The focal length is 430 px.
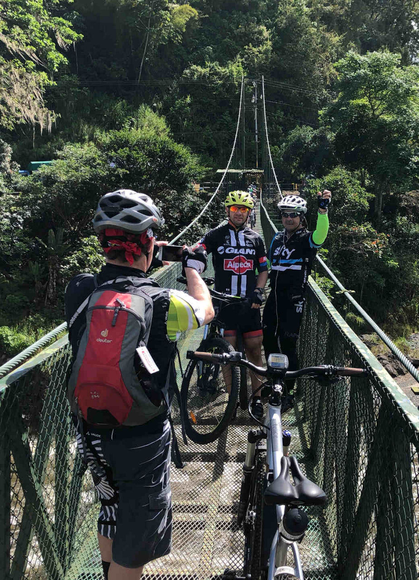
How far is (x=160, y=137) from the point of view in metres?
15.5

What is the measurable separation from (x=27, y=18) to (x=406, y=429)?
17.2 m

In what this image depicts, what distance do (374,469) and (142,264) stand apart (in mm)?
952

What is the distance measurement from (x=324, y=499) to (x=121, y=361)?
1.88ft

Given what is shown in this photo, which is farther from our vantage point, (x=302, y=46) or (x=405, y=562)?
(x=302, y=46)

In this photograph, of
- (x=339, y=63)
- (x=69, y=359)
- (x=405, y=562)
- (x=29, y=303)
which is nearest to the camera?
(x=405, y=562)

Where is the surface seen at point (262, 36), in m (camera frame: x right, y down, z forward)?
(4.08, -19.62, 33.41)

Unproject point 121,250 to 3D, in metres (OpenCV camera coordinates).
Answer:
(-0.25, -0.11, 1.21)

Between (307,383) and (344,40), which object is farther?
(344,40)

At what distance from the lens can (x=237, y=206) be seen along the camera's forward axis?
279cm

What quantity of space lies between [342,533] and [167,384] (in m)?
0.99

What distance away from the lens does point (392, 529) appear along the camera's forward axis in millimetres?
1137

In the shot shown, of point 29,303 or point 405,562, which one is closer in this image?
point 405,562

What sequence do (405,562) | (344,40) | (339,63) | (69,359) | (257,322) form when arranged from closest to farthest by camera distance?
(405,562)
(69,359)
(257,322)
(339,63)
(344,40)

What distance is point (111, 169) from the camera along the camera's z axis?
13984 millimetres

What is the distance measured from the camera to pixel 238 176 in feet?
63.9

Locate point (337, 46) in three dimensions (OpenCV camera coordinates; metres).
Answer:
(9.76, -18.60, 32.91)

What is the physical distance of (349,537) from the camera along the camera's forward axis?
1.53 meters

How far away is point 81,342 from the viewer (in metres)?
1.08

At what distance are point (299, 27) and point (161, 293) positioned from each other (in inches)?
1510

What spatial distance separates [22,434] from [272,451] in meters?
0.77

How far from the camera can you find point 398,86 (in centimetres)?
1755

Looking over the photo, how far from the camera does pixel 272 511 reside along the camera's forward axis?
4.65 feet
